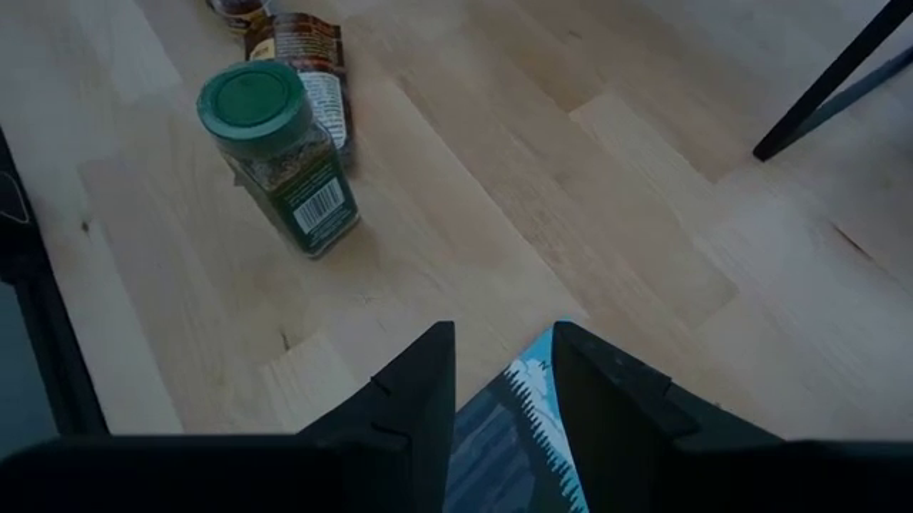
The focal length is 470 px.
Question: how much to nudge the hand left or right for the green-topped jar at (277, 147)
Use mm. A rough figure will do. Digits only. Count right as positive.
Answer: -90

Question: Vertically, in the tool's frame, how far is it from the tool tip's line to the green-topped jar at (277, 147), in mm? A rough figure will do. Digits only. Positive means up.
Answer: 31

Question: What's the forward offset of the green-topped jar at (277, 147) from the fingertips along the tool axis, in mm? A rough figure will do. Digits only.
Answer: 109

